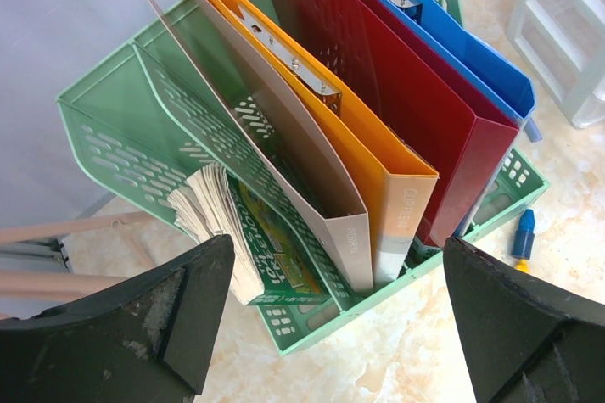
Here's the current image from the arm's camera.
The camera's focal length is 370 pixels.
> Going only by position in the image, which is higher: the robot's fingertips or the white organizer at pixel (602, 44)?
the white organizer at pixel (602, 44)
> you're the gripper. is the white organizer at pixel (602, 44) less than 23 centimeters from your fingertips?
no
